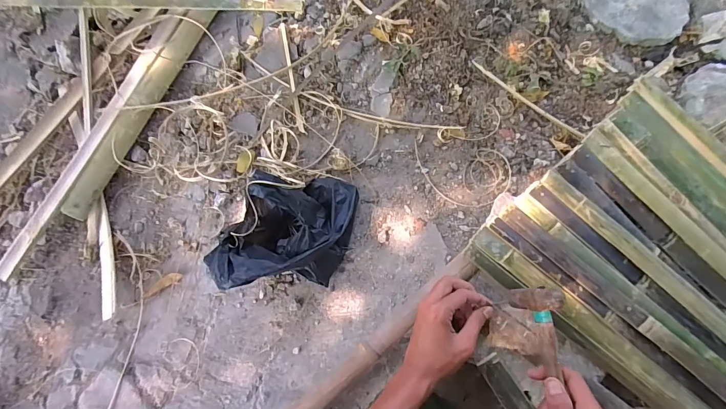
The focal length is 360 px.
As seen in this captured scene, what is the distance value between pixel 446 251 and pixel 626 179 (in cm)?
28.8

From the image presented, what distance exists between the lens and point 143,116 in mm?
648

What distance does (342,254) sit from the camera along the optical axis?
1.994ft

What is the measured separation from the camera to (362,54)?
0.689 meters

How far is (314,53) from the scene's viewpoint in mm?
683

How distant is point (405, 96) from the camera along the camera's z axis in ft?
2.230

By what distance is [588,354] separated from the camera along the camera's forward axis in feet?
1.644

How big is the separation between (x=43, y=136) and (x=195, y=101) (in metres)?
0.304

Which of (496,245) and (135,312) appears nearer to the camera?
(496,245)

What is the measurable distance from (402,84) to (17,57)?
0.767m

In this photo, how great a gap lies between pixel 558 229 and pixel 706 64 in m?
0.514

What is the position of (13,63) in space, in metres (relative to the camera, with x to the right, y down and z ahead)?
(-0.694, -0.280, 0.720)

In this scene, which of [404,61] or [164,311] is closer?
[164,311]

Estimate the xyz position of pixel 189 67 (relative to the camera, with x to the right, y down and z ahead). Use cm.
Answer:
(-33.0, -25.9, 69.1)

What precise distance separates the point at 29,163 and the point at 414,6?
2.539 ft

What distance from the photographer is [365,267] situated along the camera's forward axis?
0.604 m

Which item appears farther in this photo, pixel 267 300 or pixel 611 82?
pixel 611 82

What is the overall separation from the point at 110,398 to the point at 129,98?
501 millimetres

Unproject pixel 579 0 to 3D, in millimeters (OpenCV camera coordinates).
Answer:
(432, -407, 724)

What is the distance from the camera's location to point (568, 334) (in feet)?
1.662

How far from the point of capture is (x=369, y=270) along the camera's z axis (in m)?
0.602
